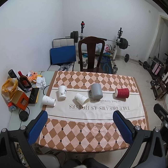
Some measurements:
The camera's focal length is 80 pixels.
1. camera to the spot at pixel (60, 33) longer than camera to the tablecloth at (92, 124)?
yes
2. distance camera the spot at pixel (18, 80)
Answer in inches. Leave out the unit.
20.3
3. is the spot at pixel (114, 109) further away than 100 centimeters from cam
no
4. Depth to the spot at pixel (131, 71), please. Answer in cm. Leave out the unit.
209.0
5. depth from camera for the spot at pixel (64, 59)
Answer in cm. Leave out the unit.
135.3
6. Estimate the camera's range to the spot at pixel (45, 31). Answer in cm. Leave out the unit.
89.4
